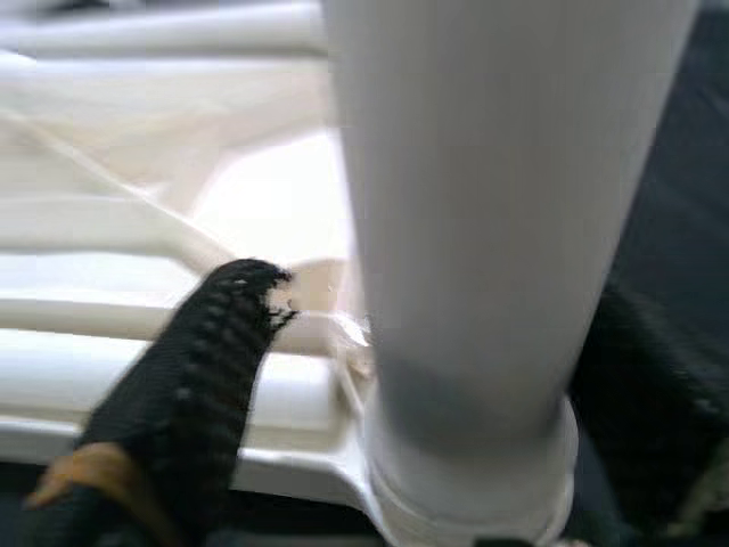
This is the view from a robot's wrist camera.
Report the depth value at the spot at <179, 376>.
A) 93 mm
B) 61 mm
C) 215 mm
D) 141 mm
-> B
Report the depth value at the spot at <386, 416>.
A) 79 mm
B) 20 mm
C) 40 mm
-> A
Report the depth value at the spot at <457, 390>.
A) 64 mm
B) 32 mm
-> A
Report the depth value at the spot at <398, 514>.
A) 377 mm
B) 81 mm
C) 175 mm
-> B
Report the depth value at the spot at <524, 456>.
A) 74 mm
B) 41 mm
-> A
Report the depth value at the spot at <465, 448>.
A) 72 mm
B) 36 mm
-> A
